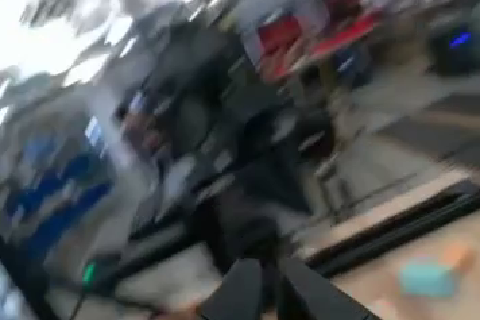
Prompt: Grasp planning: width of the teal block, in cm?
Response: Approx. 7.0 centimetres.

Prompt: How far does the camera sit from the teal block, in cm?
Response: Approx. 58.5 centimetres.

